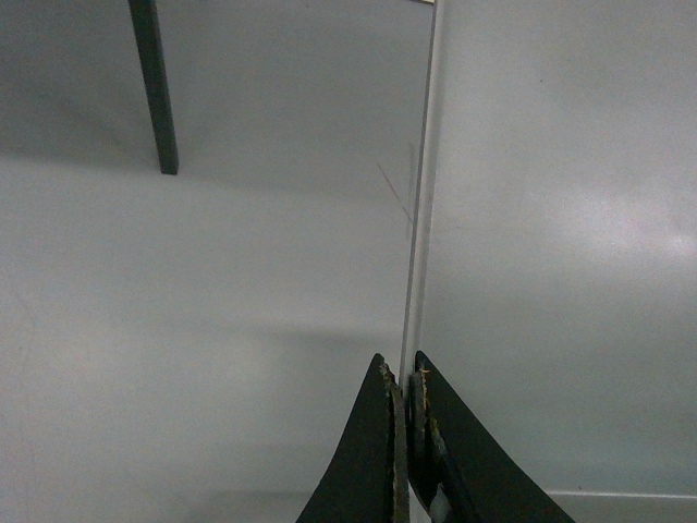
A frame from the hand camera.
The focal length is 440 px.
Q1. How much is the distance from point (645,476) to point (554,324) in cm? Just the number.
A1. 4.8

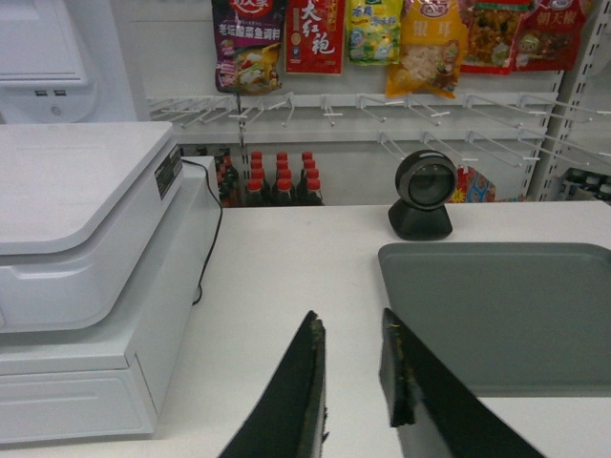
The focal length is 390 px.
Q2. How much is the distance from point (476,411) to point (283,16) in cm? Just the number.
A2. 100.7

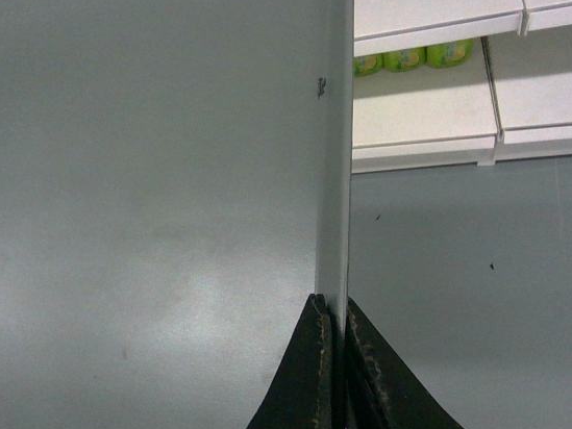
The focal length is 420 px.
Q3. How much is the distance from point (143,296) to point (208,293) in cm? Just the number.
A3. 2.2

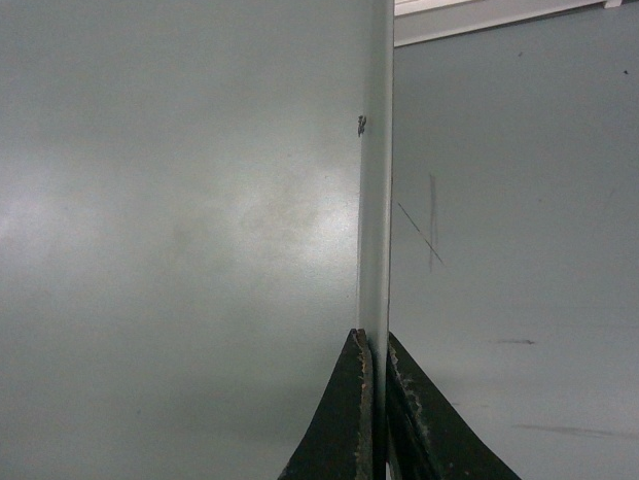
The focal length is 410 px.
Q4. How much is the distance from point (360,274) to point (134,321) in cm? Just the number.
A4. 7.1

